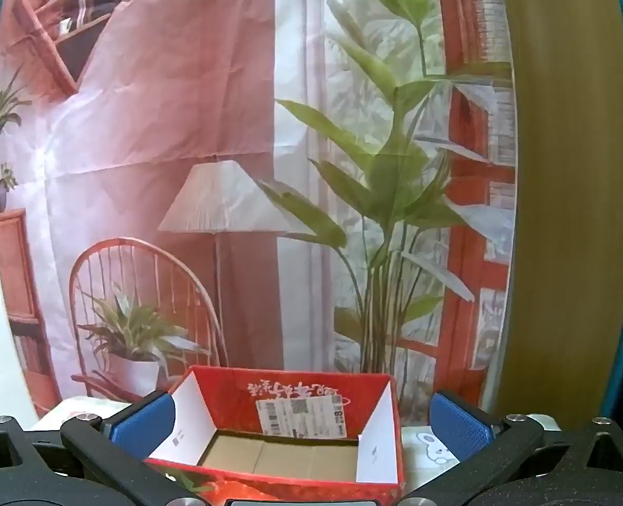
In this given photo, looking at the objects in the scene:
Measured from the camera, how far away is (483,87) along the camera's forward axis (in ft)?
1.77

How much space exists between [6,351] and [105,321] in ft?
1.92

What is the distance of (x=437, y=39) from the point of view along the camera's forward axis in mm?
540

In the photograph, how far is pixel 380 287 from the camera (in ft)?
2.13

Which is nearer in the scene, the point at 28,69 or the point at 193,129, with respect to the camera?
the point at 193,129

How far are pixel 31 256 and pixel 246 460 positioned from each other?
72.2 centimetres

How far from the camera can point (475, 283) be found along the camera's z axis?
601 mm

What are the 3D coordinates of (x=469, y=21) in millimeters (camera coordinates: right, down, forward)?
(253, -380, 521)

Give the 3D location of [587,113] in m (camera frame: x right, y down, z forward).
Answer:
(0.479, -0.260, 0.534)

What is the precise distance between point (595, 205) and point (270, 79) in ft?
1.94

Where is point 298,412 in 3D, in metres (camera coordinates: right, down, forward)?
(-0.019, 0.233, 0.546)

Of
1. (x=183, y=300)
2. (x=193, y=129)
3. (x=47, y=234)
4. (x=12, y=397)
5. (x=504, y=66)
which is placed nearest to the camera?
(x=504, y=66)

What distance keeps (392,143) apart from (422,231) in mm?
146

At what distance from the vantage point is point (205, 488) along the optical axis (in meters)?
0.34

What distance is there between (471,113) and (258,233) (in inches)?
15.56

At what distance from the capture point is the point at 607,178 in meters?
0.54

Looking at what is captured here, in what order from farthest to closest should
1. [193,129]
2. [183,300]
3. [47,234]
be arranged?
[47,234]
[183,300]
[193,129]

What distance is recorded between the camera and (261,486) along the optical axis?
32.4cm

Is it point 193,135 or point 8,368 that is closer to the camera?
point 193,135

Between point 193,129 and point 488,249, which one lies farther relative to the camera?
point 193,129

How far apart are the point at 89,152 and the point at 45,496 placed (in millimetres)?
817

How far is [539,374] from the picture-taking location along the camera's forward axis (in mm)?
626

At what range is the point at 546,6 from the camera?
20.11 inches
